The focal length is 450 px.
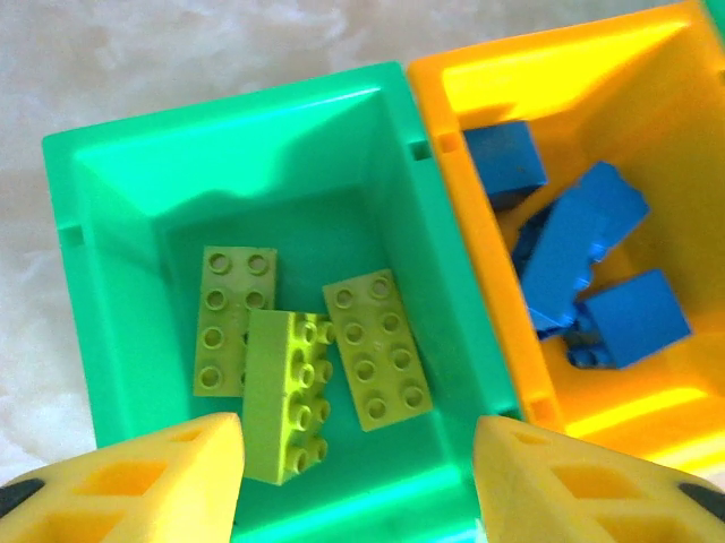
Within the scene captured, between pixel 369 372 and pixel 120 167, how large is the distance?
121 mm

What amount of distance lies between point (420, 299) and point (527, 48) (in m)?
0.097

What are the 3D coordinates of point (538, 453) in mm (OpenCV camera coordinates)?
(30, 29, 73)

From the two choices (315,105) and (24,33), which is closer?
(315,105)

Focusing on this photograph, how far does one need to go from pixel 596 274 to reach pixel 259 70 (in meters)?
0.203

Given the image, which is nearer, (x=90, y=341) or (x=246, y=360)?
(x=90, y=341)

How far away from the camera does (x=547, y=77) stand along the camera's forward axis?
0.173m

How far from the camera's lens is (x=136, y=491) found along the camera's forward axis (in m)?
0.073

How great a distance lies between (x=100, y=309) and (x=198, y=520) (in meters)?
0.081

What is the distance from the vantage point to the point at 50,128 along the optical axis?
8.63 inches

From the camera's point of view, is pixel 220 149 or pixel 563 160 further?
pixel 563 160

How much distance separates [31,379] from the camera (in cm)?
19.6

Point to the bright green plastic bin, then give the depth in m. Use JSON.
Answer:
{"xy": [227, 113], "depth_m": 0.143}

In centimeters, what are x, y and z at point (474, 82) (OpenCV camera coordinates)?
(4.3, -7.0, 16.1)

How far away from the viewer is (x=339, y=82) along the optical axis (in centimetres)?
14.8

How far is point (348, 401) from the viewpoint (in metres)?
0.201

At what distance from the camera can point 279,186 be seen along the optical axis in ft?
0.656

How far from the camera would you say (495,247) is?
0.139 metres
